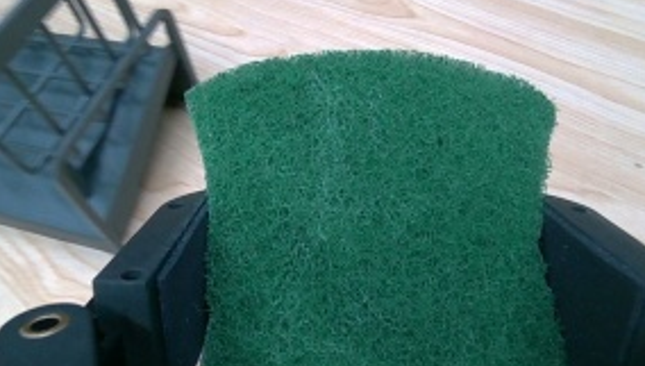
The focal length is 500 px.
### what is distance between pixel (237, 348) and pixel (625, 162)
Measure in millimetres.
211 millimetres

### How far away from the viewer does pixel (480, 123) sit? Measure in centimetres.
8.0 centimetres

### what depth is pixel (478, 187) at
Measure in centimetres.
7.8 centimetres

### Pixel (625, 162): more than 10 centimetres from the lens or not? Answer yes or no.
yes

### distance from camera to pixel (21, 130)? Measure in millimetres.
222 millimetres

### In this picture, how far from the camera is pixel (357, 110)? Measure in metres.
0.080 metres

